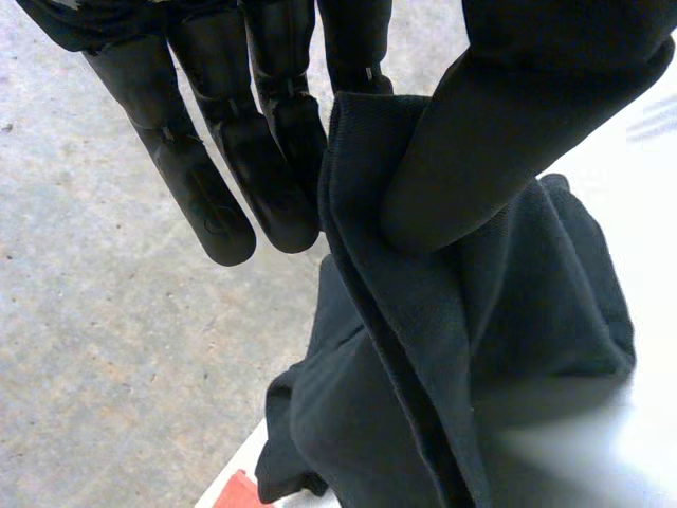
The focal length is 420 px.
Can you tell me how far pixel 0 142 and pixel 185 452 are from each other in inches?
17.68

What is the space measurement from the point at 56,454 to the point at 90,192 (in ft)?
1.06

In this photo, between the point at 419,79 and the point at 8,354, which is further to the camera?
the point at 419,79

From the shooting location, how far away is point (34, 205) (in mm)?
504

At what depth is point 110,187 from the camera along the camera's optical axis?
0.54 metres

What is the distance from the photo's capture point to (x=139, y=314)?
0.54 meters

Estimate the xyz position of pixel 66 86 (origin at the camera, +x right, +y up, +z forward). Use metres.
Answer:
(-0.351, 0.220, 0.529)

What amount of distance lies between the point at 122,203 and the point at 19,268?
5.43 inches

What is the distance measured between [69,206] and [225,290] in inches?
8.69

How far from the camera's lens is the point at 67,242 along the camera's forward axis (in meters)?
0.51

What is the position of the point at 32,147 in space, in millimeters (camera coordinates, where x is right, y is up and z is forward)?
(-380, 136, 509)

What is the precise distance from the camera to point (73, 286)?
20.16 inches

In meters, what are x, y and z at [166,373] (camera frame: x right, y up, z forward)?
(-0.227, -0.152, 0.542)

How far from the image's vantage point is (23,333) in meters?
0.49

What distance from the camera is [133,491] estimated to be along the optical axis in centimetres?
51.6

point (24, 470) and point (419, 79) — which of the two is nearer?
point (24, 470)

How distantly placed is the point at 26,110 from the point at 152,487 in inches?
19.64

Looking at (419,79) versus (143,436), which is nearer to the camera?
(143,436)

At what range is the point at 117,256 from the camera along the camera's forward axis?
53.3 centimetres

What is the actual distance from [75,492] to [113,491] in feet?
0.14

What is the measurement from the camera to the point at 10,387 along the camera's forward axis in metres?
0.48
